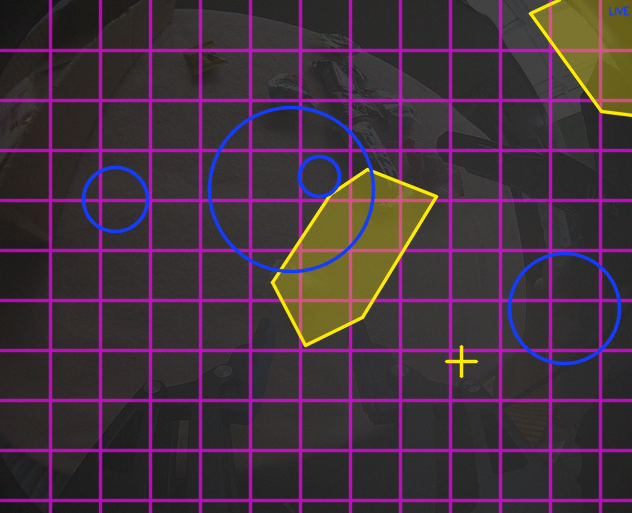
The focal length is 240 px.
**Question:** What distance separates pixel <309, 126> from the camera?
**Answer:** 16.3 centimetres

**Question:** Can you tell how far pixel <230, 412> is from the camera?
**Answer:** 6.4 centimetres

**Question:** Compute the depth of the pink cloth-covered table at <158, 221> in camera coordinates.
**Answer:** 11.2 centimetres

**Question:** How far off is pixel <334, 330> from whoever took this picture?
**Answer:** 14.6 centimetres

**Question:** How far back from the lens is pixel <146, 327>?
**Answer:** 10.1 centimetres

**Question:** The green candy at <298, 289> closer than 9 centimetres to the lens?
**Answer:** no

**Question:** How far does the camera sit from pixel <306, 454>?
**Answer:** 12.5 centimetres

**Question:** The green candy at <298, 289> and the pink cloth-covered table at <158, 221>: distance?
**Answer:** 8.8 centimetres

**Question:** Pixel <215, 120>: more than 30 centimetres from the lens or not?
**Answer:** no

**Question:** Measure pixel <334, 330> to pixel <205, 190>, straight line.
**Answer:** 11.5 centimetres

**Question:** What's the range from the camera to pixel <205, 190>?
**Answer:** 12.7 centimetres

